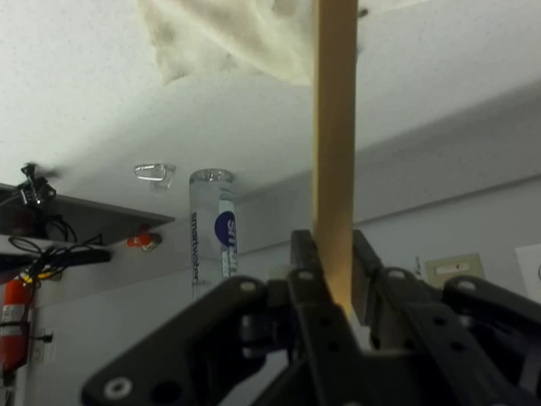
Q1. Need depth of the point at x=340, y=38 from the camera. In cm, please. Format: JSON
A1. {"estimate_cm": 13.8}

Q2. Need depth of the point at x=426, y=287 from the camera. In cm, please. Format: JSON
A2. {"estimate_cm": 13.1}

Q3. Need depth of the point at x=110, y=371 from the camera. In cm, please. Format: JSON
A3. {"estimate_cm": 8.7}

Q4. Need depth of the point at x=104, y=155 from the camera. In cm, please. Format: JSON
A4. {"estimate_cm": 61.3}

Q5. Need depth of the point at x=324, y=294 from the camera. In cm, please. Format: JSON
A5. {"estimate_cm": 11.8}

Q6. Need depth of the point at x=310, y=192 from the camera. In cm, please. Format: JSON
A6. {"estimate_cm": 74.2}

